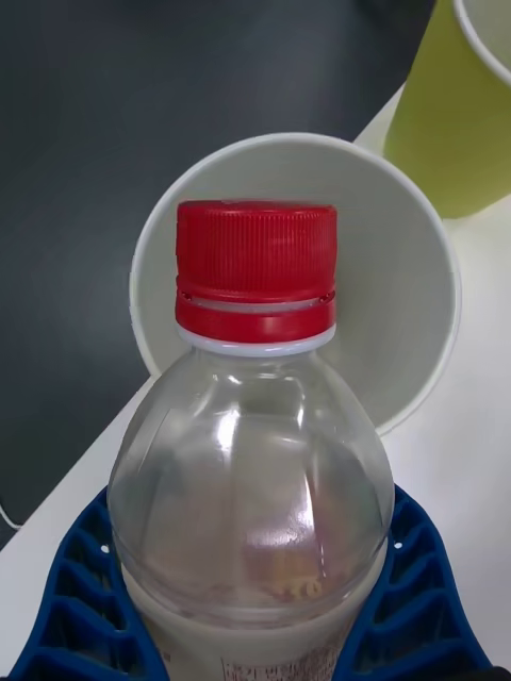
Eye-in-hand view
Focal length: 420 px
<question>The gray bin at (398, 277) and point (410, 455): how much farther off is the second one (millimeters)?</question>
<answer>158 mm</answer>
<question>Point (440, 483) and point (22, 386): how much farther off is the second one (millimeters)?</question>
<answer>752 mm</answer>
<question>Point (478, 420) and point (237, 61): how much farther off is the second one (millimeters)?</question>
<answer>831 mm</answer>
<question>depth from camera for point (417, 356)
Use millimeters.</question>
<answer>284 mm</answer>
<question>Find the depth of point (364, 213). Use millimeters.</question>
<answer>314 mm</answer>
<question>How far would I have to move to get from point (237, 61) to the gray bin at (398, 277) in a straight line (millimeters)?</question>
<answer>1314 mm</answer>
<question>Please give distance of point (478, 420) from point (440, 483). Use millimeters.</question>
<answer>85 mm</answer>
<question>If you measured straight from point (417, 356) to point (410, 455) with a ruler, what would you get (millimeters)?</question>
<answer>234 mm</answer>
